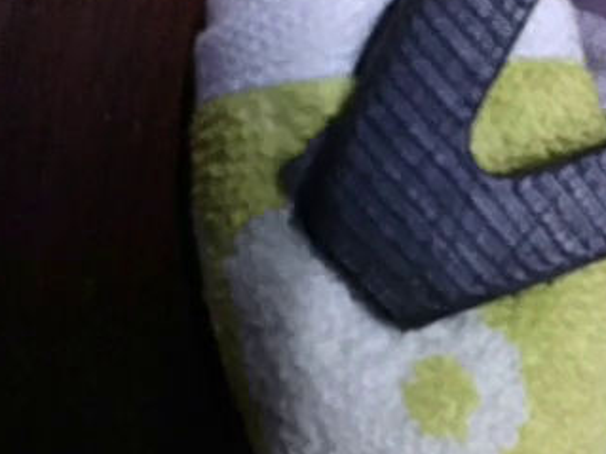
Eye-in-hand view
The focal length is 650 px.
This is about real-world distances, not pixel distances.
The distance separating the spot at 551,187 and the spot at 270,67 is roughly three centimetres.
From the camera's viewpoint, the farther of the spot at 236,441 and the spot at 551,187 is the spot at 236,441.
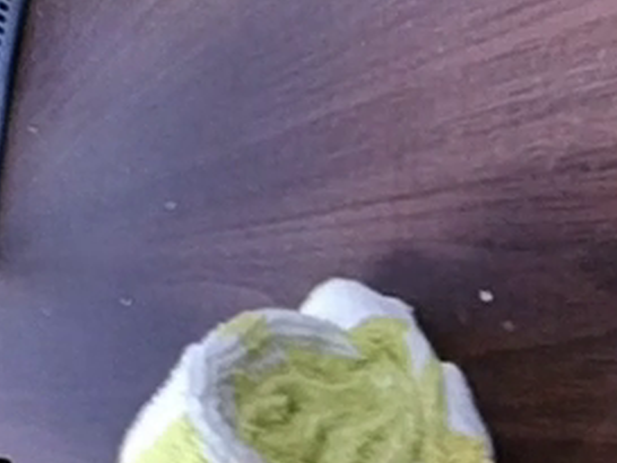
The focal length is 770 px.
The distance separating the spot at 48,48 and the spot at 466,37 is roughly forty centimetres.
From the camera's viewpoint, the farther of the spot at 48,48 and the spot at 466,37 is the spot at 48,48.
